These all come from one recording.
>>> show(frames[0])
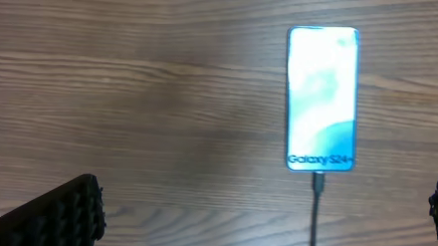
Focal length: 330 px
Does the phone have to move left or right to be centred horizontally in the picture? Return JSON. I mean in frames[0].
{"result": "left"}
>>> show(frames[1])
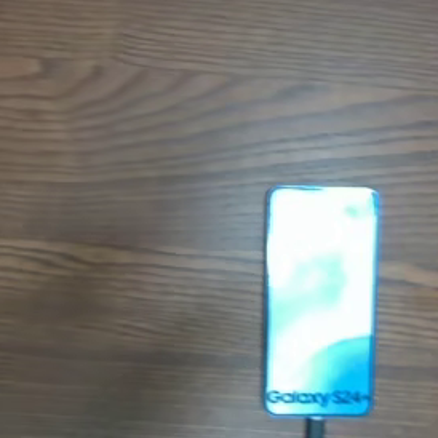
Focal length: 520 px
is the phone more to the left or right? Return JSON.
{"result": "right"}
